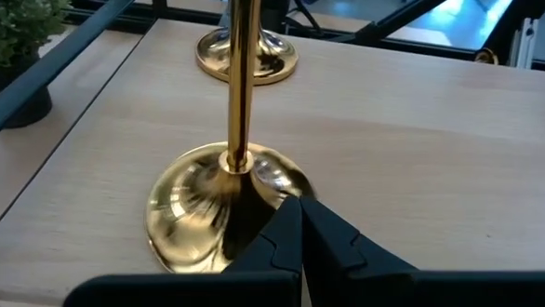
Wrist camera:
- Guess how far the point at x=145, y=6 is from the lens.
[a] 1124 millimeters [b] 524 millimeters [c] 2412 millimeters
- b
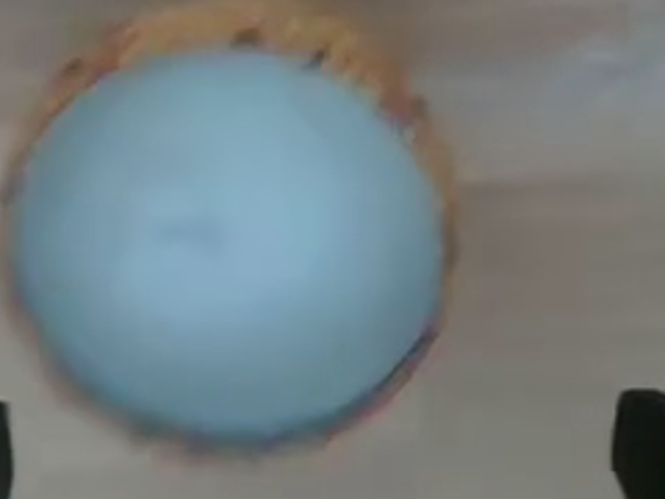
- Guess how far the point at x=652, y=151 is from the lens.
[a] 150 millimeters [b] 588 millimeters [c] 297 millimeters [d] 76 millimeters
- a
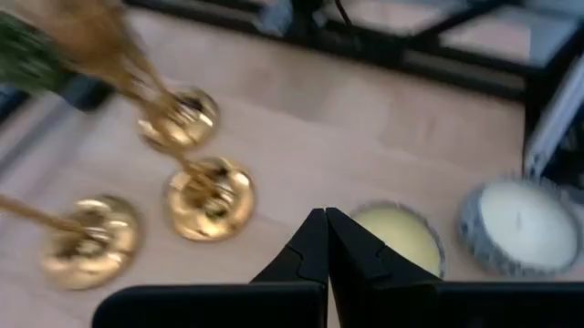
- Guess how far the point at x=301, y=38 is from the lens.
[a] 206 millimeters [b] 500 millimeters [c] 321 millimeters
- b
